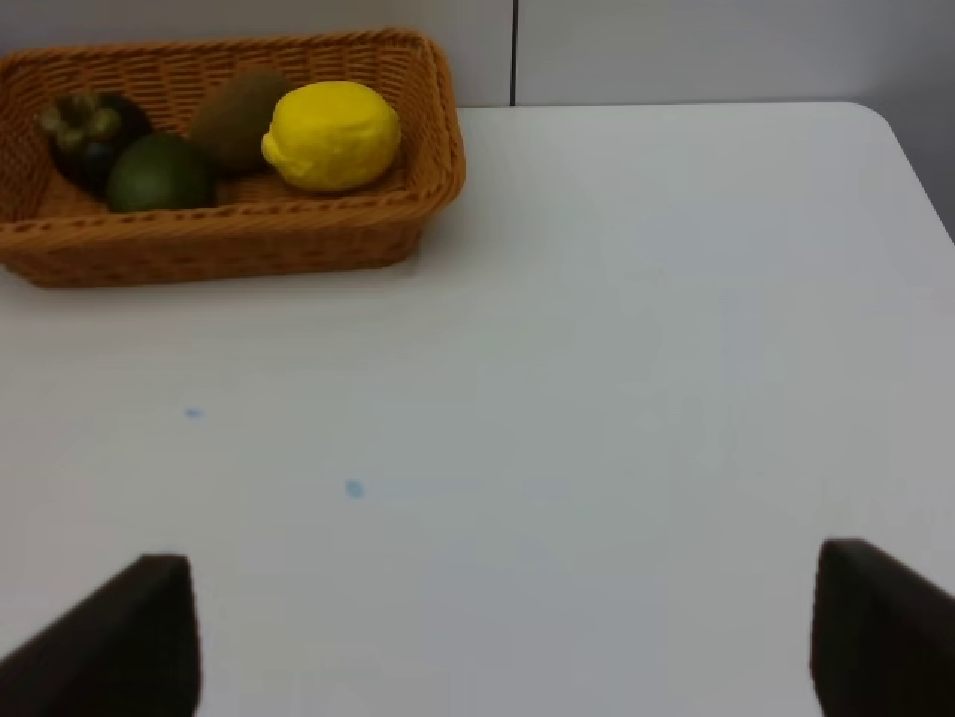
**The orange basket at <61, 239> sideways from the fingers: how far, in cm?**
left: 21.5 cm

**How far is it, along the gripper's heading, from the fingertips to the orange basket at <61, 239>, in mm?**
around 357 mm

